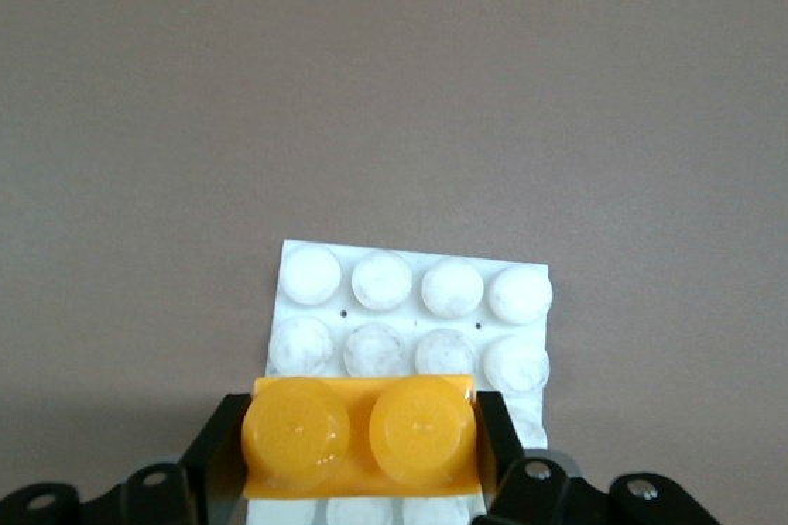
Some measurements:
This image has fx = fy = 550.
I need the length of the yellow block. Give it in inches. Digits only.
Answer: 2.3
